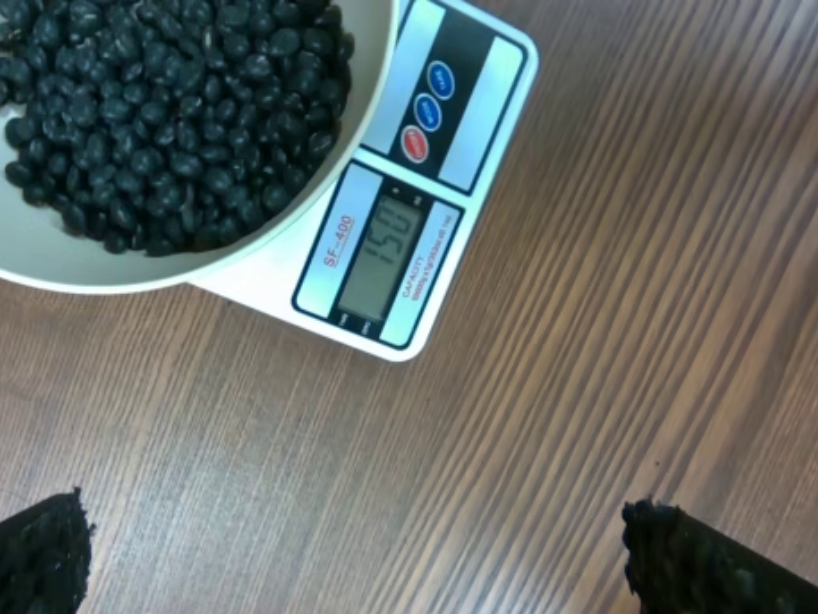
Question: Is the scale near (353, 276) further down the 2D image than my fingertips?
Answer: No.

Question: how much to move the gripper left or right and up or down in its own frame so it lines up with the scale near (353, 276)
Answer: Left: 7 millimetres / down: 20 millimetres.

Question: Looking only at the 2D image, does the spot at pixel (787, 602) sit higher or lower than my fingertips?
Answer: Lower.

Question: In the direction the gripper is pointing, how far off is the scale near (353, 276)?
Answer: Roughly 165 millimetres.

